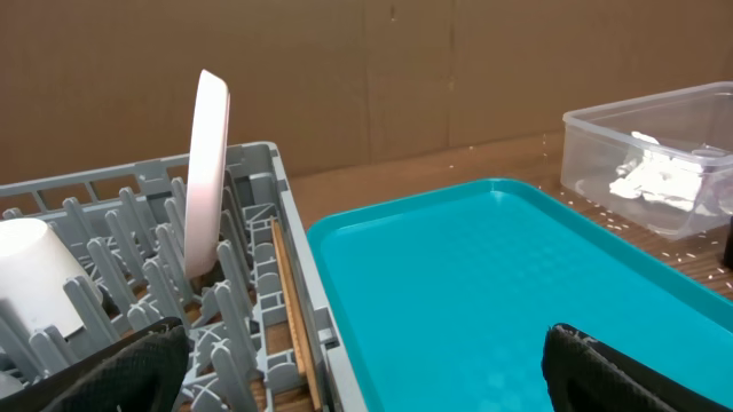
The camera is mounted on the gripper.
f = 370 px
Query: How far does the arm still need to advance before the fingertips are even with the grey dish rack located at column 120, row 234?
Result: 23.6 cm
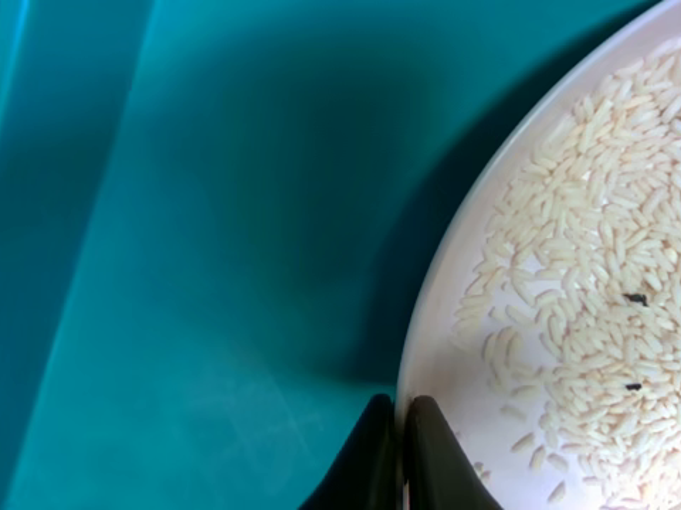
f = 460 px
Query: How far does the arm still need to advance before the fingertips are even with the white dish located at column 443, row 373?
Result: 0.9 cm
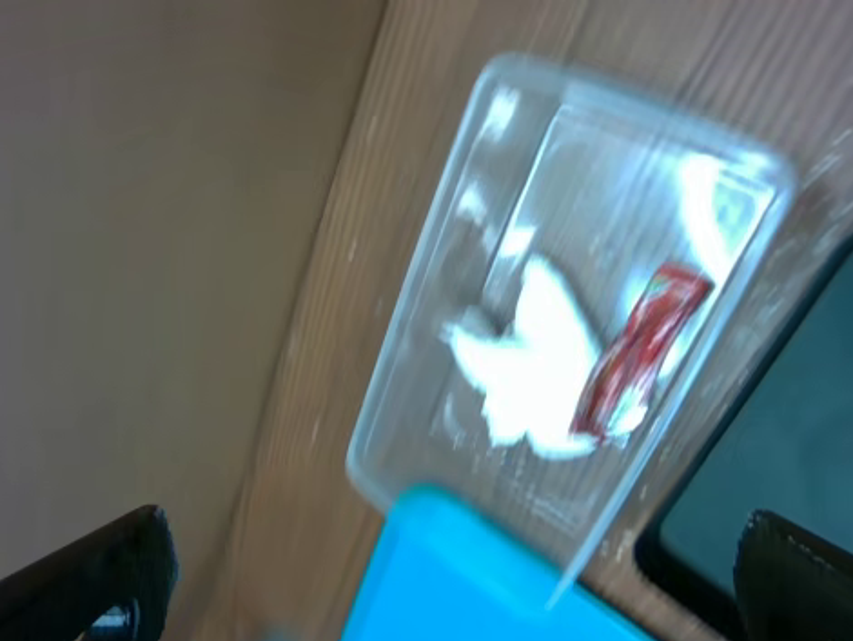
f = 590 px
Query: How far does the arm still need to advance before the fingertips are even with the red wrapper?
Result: 27.8 cm
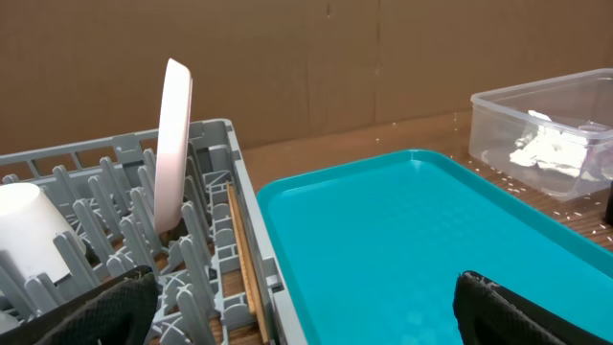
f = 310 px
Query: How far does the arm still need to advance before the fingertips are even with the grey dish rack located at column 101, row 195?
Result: 23.6 cm
